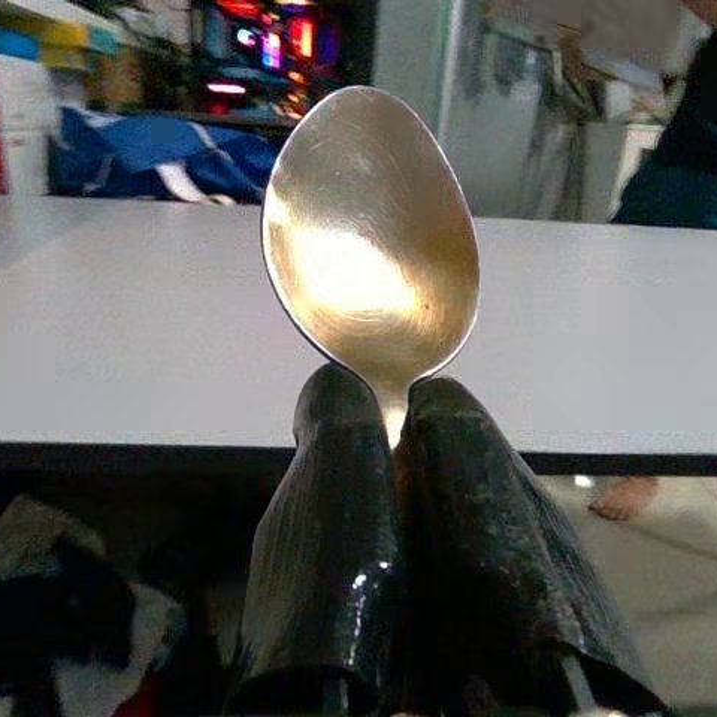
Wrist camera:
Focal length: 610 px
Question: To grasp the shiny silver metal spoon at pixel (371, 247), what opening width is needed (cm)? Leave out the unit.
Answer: 5

